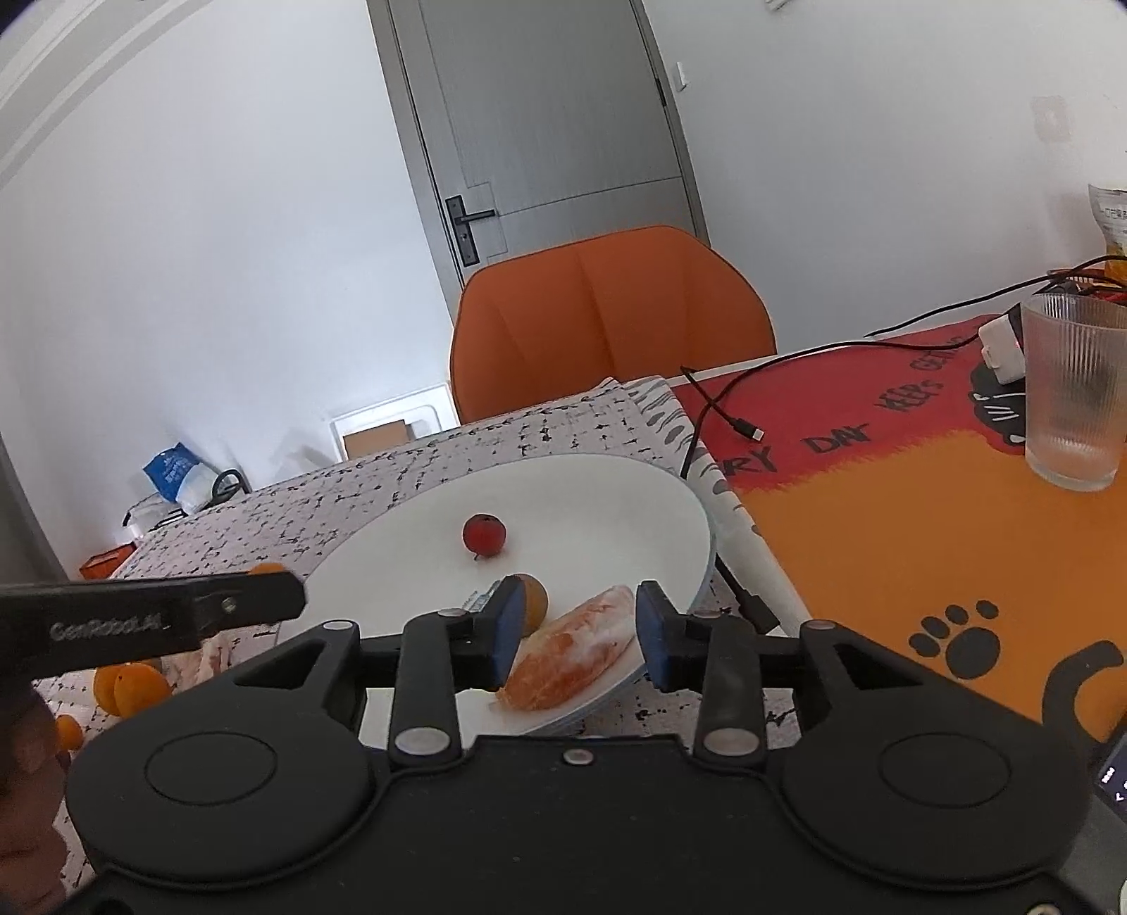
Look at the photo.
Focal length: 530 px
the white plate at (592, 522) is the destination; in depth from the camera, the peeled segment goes farther
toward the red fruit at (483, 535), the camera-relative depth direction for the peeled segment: farther
